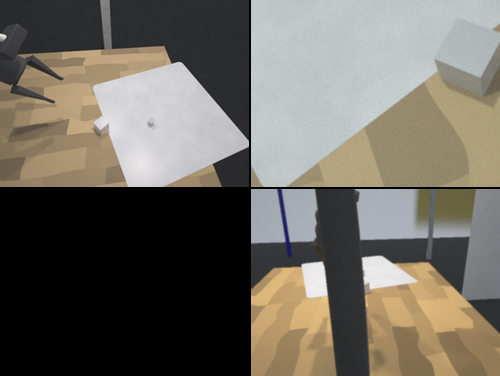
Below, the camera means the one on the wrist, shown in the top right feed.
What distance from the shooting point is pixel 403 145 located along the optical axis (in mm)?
318

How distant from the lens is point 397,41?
13.83 inches

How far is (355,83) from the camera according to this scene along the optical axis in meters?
0.35

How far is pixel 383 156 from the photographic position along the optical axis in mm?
319

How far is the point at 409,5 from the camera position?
0.36m

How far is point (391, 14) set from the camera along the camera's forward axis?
0.36m

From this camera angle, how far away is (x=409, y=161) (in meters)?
0.31
